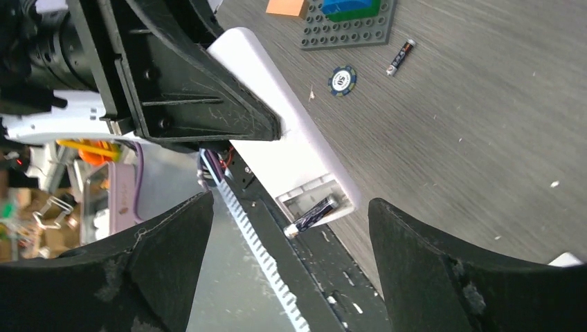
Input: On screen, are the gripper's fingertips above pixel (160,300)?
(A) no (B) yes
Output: B
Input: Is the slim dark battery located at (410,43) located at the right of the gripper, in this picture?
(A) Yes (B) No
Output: A
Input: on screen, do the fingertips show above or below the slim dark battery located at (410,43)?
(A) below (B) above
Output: A
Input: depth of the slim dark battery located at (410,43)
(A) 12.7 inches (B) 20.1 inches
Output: A
